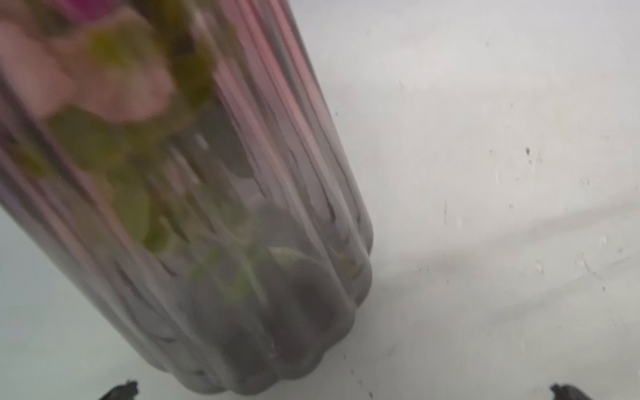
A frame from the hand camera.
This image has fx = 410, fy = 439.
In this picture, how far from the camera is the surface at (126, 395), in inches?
3.7in, roughly.
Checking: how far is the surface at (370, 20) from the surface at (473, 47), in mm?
Approximately 76mm.
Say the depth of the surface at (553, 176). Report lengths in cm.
The surface at (553, 176) sits about 20.1cm away.
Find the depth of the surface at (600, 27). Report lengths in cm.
I'd estimate 25.0cm.
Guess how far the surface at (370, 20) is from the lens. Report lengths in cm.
Approximately 28.7cm.
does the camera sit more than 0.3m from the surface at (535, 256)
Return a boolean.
false
